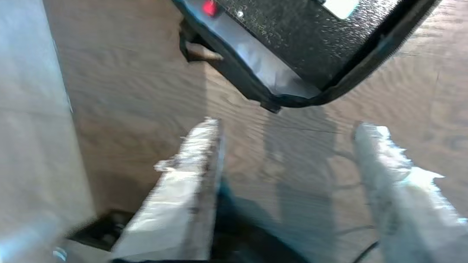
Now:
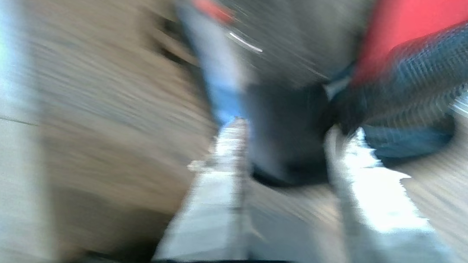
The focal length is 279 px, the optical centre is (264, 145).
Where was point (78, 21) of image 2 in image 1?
[88, 33]
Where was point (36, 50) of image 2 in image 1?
[61, 61]
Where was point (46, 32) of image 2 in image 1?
[66, 45]
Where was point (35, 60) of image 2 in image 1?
[62, 69]
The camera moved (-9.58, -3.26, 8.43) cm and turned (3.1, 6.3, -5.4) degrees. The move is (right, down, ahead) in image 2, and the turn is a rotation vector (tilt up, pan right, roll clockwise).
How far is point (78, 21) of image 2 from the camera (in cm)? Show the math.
Match in image 1: (88, 33)
Lens distortion: small
Without the rotation = (88, 33) rotated by (-3.1, -6.3, 5.4) degrees = (58, 24)
Shift in x = 58 - 78 = -20 px
Pixels from centre = 58 - 264 = -206 px
Depth = (focal length · move right - pixels from centre · move ahead) / shift = (279 · (-9.58) - (-206) · 8.43) / (-20) = (-2672.82 - (-1736.58)) / (-20) = -936.24 / (-20) = 46.8 cm
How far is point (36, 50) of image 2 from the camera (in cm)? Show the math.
Match in image 1: (61, 61)
Lens distortion: small
Without the rotation = (61, 61) rotated by (-3.1, -6.3, 5.4) degrees = (23, 49)
Shift in x = 23 - 36 = -13 px
Pixels from centre = 23 - 264 = -241 px
Depth = (focal length · move right - pixels from centre · move ahead) / shift = (279 · (-9.58) - (-241) · 8.43) / (-13) = (-2672.82 - (-2031.63)) / (-13) = -641.19 / (-13) = 49.3 cm
